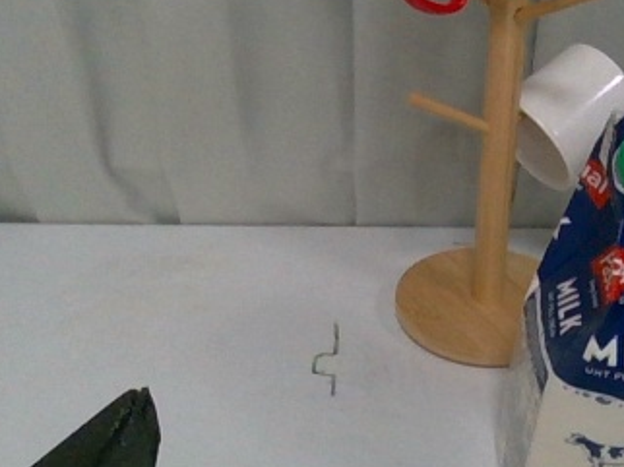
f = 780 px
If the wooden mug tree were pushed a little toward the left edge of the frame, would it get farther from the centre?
No
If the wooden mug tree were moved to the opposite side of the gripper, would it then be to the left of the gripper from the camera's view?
Yes
